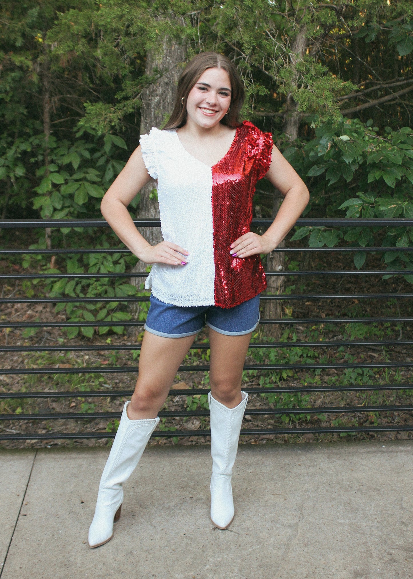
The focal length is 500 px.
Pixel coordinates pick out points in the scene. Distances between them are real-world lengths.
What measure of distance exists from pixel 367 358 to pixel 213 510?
251 cm

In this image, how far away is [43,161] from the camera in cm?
477

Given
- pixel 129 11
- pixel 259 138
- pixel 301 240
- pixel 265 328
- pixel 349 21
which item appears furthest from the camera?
pixel 301 240

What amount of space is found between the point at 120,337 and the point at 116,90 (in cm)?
226

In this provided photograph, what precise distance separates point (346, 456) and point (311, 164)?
2.00m

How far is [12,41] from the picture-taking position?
3631 mm

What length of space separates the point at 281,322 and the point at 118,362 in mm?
1762

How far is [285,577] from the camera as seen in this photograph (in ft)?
6.11

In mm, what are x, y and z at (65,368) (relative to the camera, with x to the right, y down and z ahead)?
(-766, 428, 2707)

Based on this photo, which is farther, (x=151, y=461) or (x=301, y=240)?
(x=301, y=240)

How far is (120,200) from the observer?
5.98 ft

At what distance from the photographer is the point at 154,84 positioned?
3609 millimetres

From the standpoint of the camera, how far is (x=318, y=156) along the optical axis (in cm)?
306

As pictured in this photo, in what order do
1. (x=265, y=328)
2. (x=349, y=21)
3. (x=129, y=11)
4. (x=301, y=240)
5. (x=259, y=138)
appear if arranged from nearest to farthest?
(x=259, y=138) → (x=129, y=11) → (x=349, y=21) → (x=265, y=328) → (x=301, y=240)

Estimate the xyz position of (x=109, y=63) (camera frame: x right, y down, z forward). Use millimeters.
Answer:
(-572, -1327, 2930)

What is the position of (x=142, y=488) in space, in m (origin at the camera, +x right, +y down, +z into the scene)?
(-0.30, 0.94, 2.35)

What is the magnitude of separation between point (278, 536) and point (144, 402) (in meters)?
0.80

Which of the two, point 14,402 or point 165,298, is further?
point 14,402

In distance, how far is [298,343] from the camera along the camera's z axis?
273 centimetres

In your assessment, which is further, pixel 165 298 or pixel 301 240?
pixel 301 240

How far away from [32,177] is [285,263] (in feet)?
8.52

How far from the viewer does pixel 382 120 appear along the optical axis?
16.4ft

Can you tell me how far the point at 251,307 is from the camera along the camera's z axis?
1856 millimetres
